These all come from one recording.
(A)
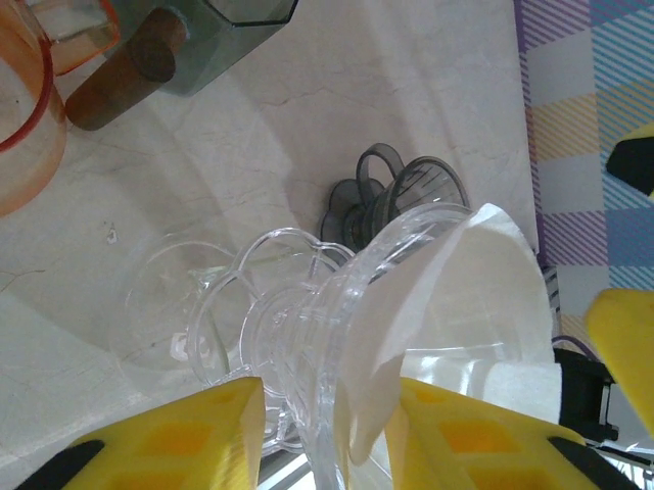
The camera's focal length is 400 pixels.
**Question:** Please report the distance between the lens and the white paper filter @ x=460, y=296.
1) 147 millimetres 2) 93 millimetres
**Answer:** 1

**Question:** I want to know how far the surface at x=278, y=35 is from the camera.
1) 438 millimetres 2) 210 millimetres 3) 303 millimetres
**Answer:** 3

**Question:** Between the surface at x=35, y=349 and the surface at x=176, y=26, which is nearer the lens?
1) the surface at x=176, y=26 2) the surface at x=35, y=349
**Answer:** 1

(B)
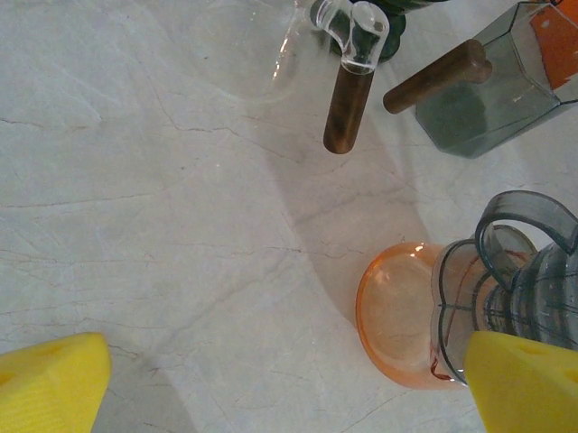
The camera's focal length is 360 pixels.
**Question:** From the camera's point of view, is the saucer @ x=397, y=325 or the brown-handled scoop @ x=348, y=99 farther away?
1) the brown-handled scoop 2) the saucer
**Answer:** 2

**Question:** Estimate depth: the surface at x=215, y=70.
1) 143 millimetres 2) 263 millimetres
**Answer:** 2

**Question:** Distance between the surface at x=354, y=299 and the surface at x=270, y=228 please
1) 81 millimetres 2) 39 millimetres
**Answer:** 1

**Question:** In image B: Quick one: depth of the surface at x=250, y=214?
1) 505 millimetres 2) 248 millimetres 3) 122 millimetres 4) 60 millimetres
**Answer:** 2

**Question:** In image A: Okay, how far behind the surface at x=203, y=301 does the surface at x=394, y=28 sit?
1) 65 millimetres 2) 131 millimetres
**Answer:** 2

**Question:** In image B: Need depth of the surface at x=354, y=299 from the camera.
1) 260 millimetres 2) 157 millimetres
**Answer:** 1

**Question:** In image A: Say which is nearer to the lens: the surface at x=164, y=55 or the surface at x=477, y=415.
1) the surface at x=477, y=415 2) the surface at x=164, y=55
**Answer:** 1

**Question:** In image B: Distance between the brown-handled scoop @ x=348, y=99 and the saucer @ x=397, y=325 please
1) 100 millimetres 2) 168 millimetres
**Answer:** 2

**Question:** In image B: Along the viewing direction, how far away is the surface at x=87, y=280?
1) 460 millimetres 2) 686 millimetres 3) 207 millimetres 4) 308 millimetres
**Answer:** 3

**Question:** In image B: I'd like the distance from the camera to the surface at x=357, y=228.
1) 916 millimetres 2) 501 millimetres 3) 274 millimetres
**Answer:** 3

